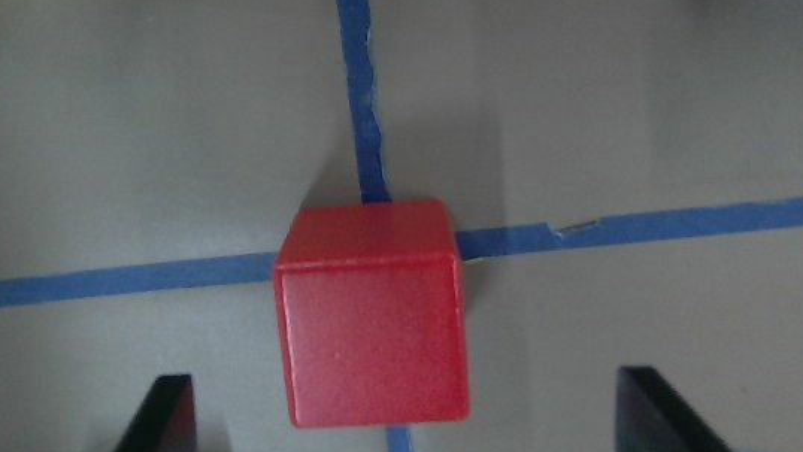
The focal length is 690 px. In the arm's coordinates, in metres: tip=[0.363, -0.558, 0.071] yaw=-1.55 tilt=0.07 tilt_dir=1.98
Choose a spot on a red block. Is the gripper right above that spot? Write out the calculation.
Red block: pixel (367, 276)
Spot straight below the gripper: (400, 343)
Error right in the picture ≈ -0.008 m
Error up in the picture ≈ 0.018 m
Picture right, in the arm's axes = (cos(yaw), sin(yaw)) = (cos(-1.55), sin(-1.55)) = (0.021, -1.000)
Picture up, in the arm's axes = (-sin(yaw), cos(yaw)) = (1.000, 0.021)
Move = error right × picture right + error up × picture up = -0.008 × (0.021, -1.000) + 0.018 × (1.000, 0.021) = (0.018, 0.008) m
Goal = tip + move = (0.363, -0.558) + (0.018, 0.008) = (0.381, -0.550) m
Length of the move = √(0.018² + 0.008²) = 0.01970 m
Lined up (within 0.02 m)? 0.01970 < 0.02, so yes
